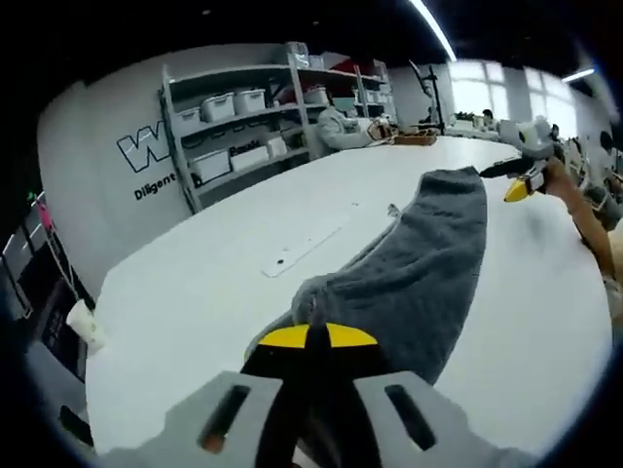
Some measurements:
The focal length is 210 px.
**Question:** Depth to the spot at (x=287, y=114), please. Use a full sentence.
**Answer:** The distance from the camera to the spot at (x=287, y=114) is 2.75 metres.

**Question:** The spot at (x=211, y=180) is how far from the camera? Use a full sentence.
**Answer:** The estimated depth of the spot at (x=211, y=180) from the camera is 1.86 metres.

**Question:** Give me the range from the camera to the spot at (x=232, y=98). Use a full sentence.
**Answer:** Relative to the camera, the spot at (x=232, y=98) sits at a depth of 1.55 metres.

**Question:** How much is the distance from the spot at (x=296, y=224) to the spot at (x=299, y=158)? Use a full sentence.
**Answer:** The distance of the spot at (x=296, y=224) from the spot at (x=299, y=158) is about 2.89 metres.

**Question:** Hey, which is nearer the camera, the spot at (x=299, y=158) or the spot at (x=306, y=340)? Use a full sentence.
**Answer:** Of the spot at (x=299, y=158) and the spot at (x=306, y=340), the camera is closer to the spot at (x=306, y=340).

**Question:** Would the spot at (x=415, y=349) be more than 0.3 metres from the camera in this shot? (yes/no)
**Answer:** no

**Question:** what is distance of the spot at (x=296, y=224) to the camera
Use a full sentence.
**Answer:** The photo places the spot at (x=296, y=224) at a depth of 0.44 metres.

